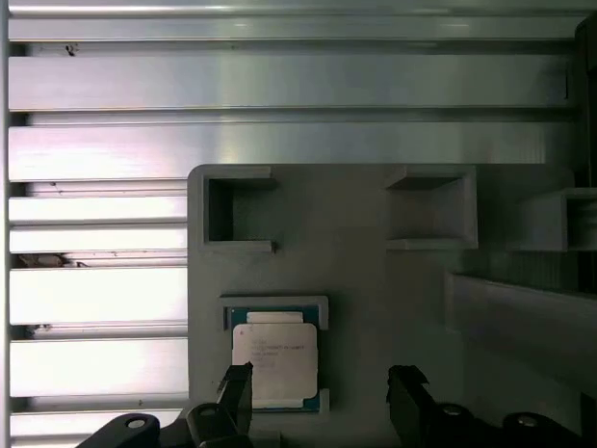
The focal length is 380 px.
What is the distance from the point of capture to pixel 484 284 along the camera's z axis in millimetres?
171

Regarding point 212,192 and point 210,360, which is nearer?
point 212,192

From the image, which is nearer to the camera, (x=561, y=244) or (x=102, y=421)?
(x=561, y=244)

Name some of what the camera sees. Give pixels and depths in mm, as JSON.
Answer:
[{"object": "grey plastic holder tray", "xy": [376, 275], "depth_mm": 207}]

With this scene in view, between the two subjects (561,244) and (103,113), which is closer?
(561,244)

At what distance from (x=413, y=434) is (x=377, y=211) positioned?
11.7 cm

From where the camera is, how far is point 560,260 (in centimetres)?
21.1

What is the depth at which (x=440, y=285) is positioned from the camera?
20.8 cm

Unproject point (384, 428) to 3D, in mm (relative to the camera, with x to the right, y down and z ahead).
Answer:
(47, 112, 205)

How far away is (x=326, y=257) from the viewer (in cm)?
20.7

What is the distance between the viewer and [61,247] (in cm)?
21.1

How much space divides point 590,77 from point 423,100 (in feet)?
0.29

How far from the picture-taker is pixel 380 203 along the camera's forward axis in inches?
8.21

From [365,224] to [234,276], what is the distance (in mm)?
76

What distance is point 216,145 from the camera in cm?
21.3

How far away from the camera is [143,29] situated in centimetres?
21.5

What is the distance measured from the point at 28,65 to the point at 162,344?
0.567 ft

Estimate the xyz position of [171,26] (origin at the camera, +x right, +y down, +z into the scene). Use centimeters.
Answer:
(-7.2, -11.2, 21.6)
